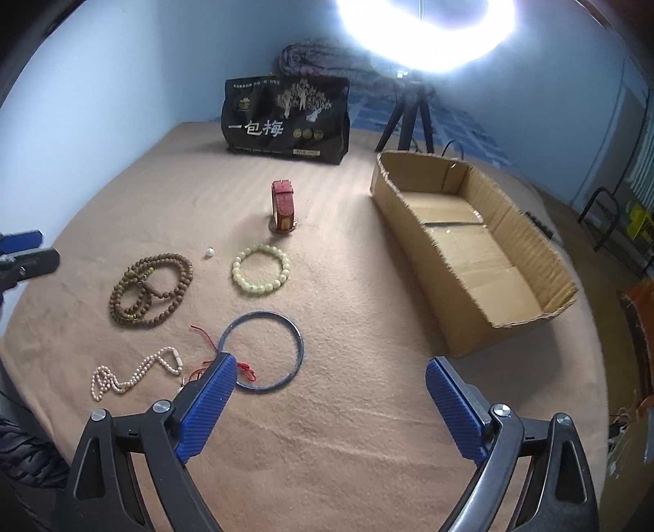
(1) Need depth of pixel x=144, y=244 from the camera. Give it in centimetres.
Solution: 25.9 centimetres
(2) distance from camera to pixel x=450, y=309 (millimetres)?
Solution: 182 millimetres
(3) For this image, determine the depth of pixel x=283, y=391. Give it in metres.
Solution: 0.176 metres
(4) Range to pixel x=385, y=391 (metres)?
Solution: 0.178 metres
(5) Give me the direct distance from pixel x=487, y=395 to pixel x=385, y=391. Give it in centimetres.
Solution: 9.7 centimetres
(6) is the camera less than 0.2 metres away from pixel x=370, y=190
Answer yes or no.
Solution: no
